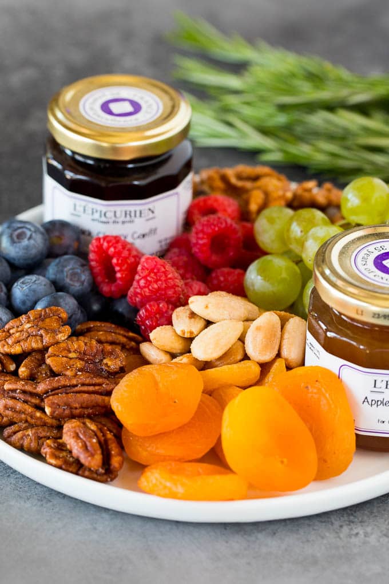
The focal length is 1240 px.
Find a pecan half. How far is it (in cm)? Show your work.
Pixel: (84, 357)
Opposite edges: (46, 355), (123, 359)
Apparent size = √((123 - 46)² + (359 - 355)²) = 77 px
True size ≈ 2.8 cm
Depth = focal length · true size / apparent size = 1240 · 2.8 / 77 = 45.1 cm
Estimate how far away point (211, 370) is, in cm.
44.5
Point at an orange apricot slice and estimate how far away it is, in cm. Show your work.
Pixel: (192, 482)
Opposite edges: (140, 478), (246, 486)
Apparent size = √((246 - 140)² + (486 - 478)²) = 106 px
True size ≈ 3.5 cm
Depth = focal length · true size / apparent size = 1240 · 3.5 / 106 = 40.9 cm
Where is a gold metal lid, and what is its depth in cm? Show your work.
Pixel: (118, 117)
Opposite edges: (48, 115), (189, 118)
Apparent size = √((189 - 48)² + (118 - 115)²) = 141 px
True size ≈ 5.8 cm
Depth = focal length · true size / apparent size = 1240 · 5.8 / 141 = 51.0 cm
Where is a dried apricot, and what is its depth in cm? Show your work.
Pixel: (322, 415)
Opposite edges: (301, 367), (345, 469)
Apparent size = √((345 - 301)² + (469 - 367)²) = 111 px
True size ≈ 3.8 cm
Depth = focal length · true size / apparent size = 1240 · 3.8 / 111 = 42.5 cm
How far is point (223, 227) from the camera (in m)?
0.50
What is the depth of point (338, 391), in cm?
42.2
